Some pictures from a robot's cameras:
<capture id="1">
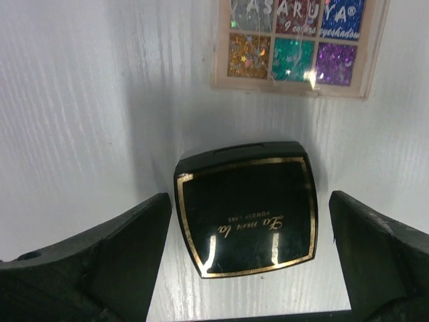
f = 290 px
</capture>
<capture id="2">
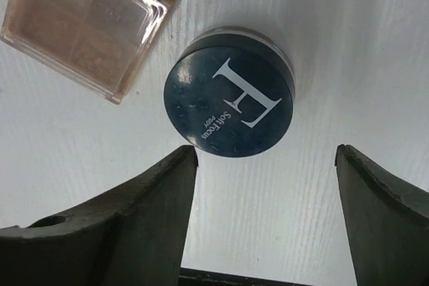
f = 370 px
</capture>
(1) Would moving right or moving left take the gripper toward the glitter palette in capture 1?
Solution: right
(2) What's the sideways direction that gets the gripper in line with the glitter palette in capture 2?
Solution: left
